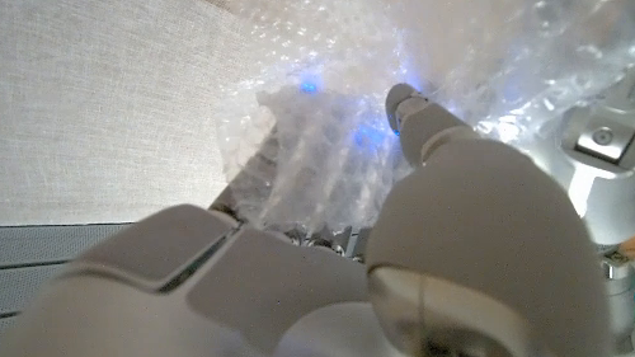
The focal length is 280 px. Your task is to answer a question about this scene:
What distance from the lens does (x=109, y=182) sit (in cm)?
69.6

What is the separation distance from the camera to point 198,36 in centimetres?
57.5

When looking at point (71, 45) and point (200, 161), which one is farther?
point (200, 161)

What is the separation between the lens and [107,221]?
2.481 ft

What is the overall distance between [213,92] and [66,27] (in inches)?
9.33

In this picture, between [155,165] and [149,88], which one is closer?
[149,88]

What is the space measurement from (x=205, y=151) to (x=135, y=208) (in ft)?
0.735

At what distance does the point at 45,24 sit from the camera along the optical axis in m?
0.488

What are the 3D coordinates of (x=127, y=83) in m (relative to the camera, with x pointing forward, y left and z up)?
(0.582, 0.357, 0.168)

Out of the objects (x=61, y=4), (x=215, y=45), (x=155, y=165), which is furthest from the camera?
(x=155, y=165)

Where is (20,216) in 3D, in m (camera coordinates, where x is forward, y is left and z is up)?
(0.667, 0.618, -0.074)

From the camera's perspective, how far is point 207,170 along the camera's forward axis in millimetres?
784

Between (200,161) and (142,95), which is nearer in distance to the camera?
(142,95)

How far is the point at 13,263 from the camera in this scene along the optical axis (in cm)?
67.6

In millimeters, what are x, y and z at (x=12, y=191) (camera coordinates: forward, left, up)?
(630, 599, -23)

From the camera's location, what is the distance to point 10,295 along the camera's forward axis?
679 millimetres

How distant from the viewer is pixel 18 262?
26.76 inches

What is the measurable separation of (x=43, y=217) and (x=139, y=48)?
42.6 cm

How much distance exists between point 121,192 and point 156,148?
142 mm

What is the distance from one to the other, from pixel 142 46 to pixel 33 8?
13.4cm

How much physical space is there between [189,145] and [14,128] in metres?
0.277

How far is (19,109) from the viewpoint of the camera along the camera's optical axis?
54.7 centimetres

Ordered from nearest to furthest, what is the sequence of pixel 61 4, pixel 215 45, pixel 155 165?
1. pixel 61 4
2. pixel 215 45
3. pixel 155 165
